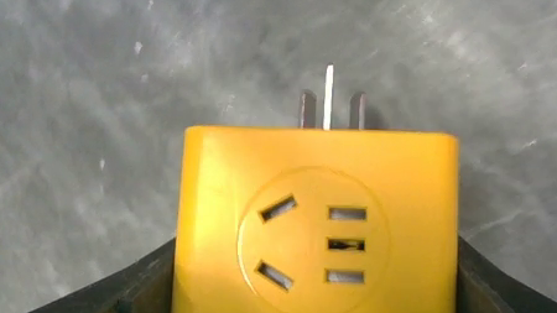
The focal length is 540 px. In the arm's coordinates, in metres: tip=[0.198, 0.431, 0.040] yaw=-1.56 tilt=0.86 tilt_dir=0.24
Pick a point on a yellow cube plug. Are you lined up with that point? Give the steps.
Yellow cube plug: pixel (315, 296)
Where the gripper would land if lowered vertically: (320, 240)
Error right in the image ≈ 0.011 m
Error up in the image ≈ -0.005 m
Image right, in the arm's axes = (cos(yaw), sin(yaw)) = (cos(-1.56), sin(-1.56)) = (0.011, -1.000)
Image up, in the arm's axes = (-sin(yaw), cos(yaw)) = (1.000, 0.011)
Move = error right * image right + error up * image up = 0.011 * (0.011, -1.000) + (-0.005) * (1.000, 0.011) = (-0.005, -0.011) m
New position = tip + move = (0.198, 0.431) + (-0.005, -0.011) = (0.193, 0.420) m
Distance to move = sqrt((-0.005)^2 + (-0.011)^2) = 0.012 m
Lined up (within 0.02 m)? 0.012 < 0.02, so yes
